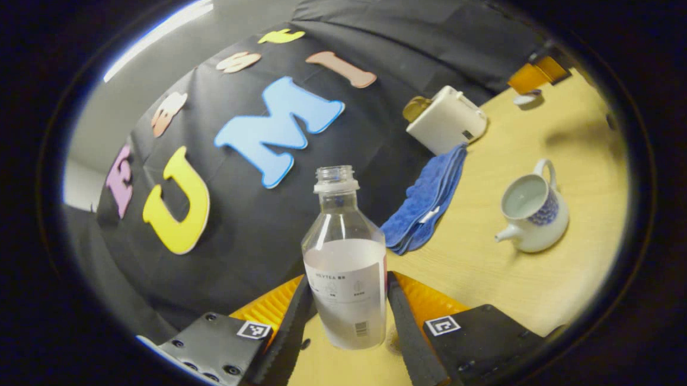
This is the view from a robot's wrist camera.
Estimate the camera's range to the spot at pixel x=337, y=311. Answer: 110 mm
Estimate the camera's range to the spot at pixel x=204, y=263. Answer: 444 mm
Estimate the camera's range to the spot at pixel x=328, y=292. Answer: 110 mm
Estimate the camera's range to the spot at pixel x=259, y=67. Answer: 528 mm
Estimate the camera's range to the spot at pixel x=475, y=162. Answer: 385 mm
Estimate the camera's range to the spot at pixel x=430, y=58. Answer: 479 mm
